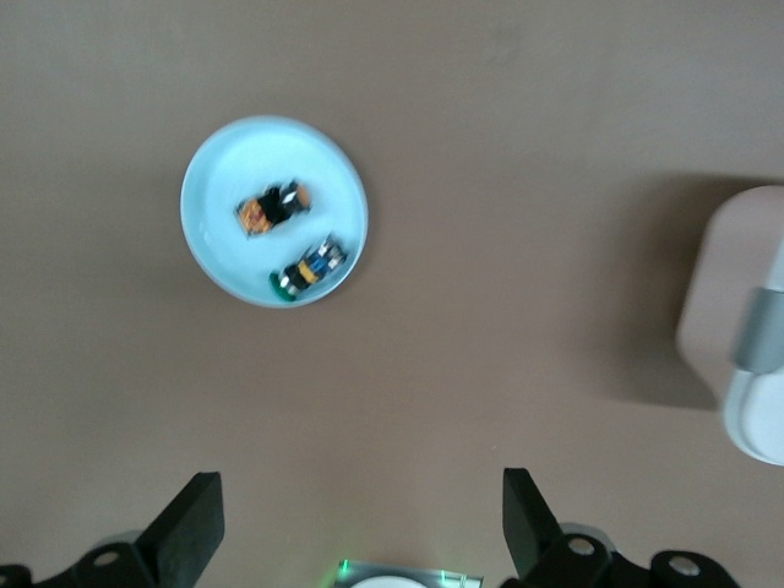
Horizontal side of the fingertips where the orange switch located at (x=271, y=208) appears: left
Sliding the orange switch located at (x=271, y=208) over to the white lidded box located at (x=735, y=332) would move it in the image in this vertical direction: down.
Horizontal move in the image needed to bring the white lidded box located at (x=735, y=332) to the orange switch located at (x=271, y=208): left.
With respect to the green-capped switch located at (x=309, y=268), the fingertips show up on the right side of the frame.
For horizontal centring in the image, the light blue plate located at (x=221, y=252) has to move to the right.
